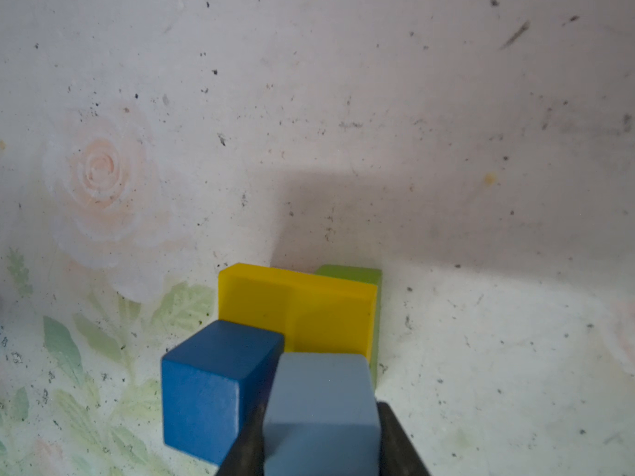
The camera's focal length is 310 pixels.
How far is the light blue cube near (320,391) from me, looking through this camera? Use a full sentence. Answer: The light blue cube near (320,391) lies at roughly 8.3 centimetres from the camera.
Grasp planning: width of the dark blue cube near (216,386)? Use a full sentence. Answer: The span of the dark blue cube near (216,386) from edge to edge is 3.2 centimetres.
